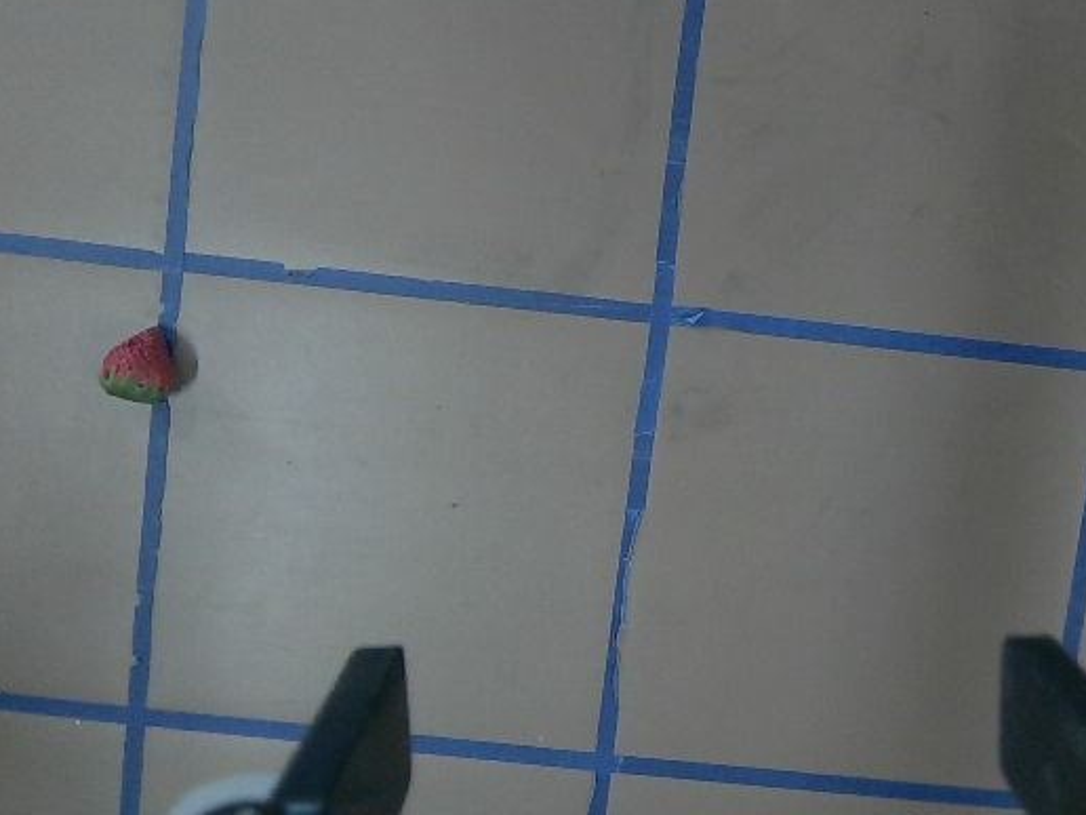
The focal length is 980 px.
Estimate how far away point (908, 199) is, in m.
0.491
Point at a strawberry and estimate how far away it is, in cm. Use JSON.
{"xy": [137, 367], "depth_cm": 46.0}
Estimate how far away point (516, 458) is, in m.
0.495
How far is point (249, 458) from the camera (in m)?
0.491
